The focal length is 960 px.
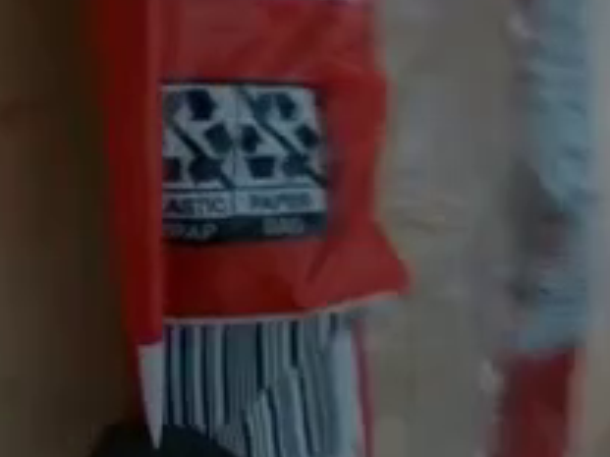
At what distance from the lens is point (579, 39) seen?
0.599 ft

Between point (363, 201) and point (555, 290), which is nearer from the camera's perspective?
point (363, 201)

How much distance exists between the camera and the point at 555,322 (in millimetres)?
184

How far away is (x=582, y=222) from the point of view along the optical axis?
0.187 m

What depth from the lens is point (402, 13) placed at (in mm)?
150

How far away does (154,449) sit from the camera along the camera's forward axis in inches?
3.70

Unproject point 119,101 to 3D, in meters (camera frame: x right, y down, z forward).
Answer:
(-0.022, -0.015, 0.112)

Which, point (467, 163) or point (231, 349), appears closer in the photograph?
point (231, 349)

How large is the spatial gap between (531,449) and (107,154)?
10.6 cm

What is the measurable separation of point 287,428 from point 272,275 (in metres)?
0.021

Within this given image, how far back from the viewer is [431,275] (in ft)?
0.529

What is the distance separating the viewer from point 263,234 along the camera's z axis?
5.00 inches

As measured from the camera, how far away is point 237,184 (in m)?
0.124

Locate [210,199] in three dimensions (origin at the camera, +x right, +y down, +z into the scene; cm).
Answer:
(-1.2, -0.4, 12.1)

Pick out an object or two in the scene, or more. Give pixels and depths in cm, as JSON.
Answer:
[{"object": "bag", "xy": [260, 116], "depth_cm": 12.6}, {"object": "barcode", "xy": [240, 390], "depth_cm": 12.4}]

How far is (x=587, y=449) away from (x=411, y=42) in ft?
0.291

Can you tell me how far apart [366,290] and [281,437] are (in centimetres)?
2.7

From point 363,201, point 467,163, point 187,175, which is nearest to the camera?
point 187,175
